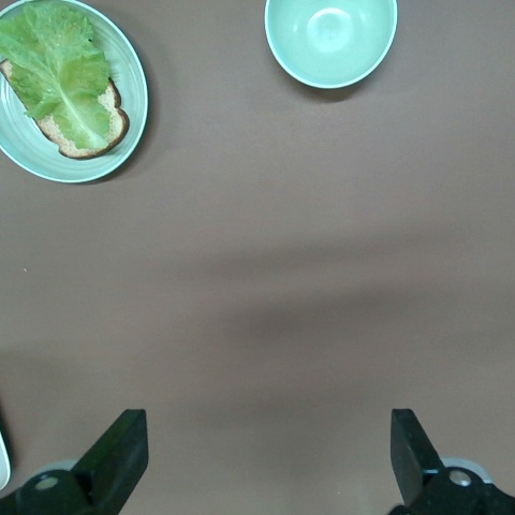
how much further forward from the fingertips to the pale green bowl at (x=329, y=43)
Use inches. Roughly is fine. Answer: 13 inches
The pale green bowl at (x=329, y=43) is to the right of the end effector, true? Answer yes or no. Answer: Yes
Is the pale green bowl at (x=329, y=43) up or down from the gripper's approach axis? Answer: Up
